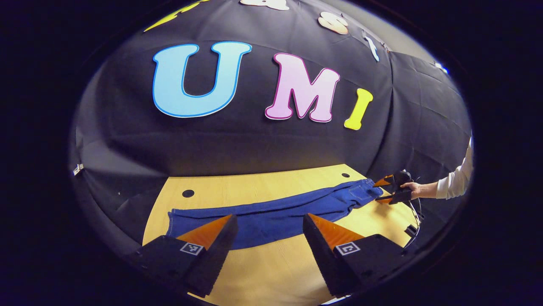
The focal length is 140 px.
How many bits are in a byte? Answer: Eight bits
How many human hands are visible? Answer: Just one
Distance between point x=340, y=67 and the spot located at x=176, y=219 please Answer: 37.4 inches
From the camera, how far is point x=204, y=89? Answer: Estimated at 13.4 inches.
Is it more than 10 inches from the camera to point x=287, y=192? Answer: Yes
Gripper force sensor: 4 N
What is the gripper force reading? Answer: 4 N
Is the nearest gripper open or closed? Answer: The nearest gripper is open.
depth check: point x=340, y=67 beyond the spot located at x=176, y=219? Answer: Yes
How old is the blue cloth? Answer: I can't tell the cloth's age from a photo.
